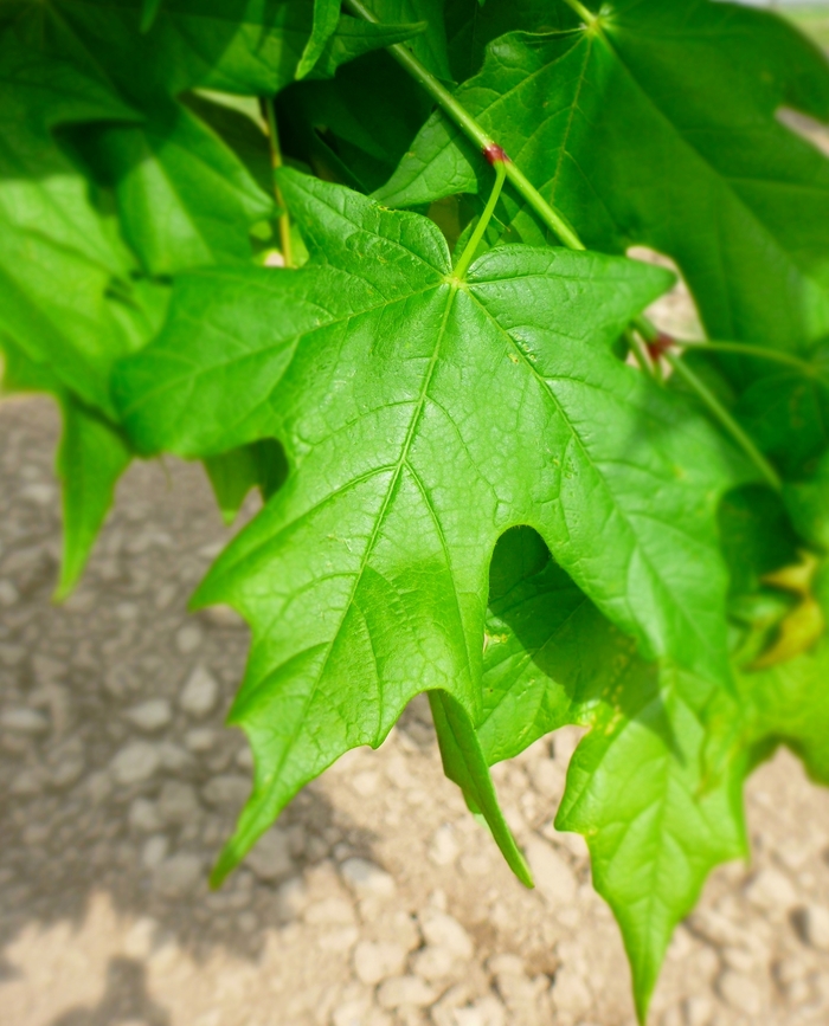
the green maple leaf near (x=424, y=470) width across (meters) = 0.113
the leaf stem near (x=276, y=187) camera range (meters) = 0.230
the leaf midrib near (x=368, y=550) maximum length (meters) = 0.101
